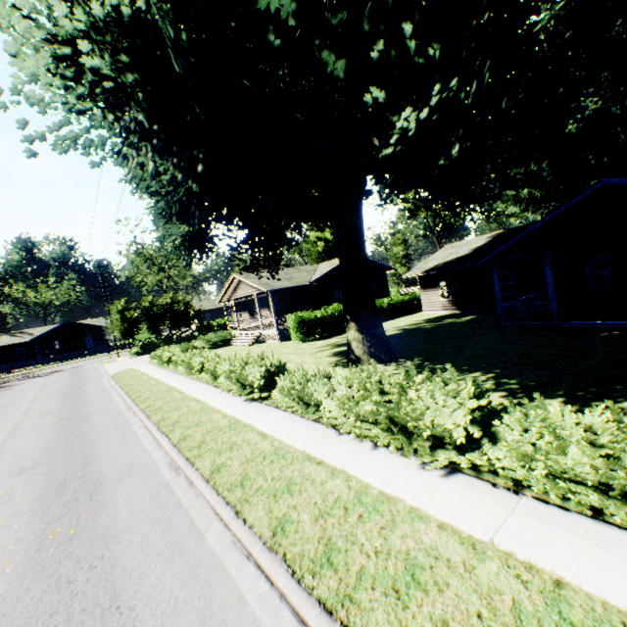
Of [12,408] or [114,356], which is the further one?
[114,356]

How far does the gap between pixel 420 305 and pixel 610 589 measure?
29501 mm

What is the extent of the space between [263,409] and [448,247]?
25.8 m

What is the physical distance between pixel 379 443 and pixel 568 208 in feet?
45.4

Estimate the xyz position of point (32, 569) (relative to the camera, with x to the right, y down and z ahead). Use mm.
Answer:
(-4477, 4086, 5000)

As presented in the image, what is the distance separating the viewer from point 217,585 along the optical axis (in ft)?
13.5

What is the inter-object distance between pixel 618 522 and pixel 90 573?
23.8ft

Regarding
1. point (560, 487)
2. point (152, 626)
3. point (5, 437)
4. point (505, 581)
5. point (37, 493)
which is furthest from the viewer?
point (5, 437)

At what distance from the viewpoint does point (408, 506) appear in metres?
4.75

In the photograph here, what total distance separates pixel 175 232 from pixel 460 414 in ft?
44.3

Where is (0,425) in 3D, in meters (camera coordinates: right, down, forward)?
(-15.05, 5.40, 15.08)

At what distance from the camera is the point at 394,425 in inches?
256

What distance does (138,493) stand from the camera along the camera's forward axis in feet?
22.1

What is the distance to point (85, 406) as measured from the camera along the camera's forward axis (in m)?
16.0

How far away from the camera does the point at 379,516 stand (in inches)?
183

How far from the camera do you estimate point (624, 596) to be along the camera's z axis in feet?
9.98

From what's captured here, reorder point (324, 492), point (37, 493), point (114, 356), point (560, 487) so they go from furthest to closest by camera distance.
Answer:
point (114, 356) → point (37, 493) → point (324, 492) → point (560, 487)

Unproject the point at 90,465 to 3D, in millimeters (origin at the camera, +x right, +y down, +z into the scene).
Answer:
(-6099, 4168, 8578)

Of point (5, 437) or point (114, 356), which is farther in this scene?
point (114, 356)

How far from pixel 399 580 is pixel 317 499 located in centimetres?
192

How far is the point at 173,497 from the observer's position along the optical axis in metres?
6.35

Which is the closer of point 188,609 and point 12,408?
point 188,609

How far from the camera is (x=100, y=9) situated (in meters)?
6.35
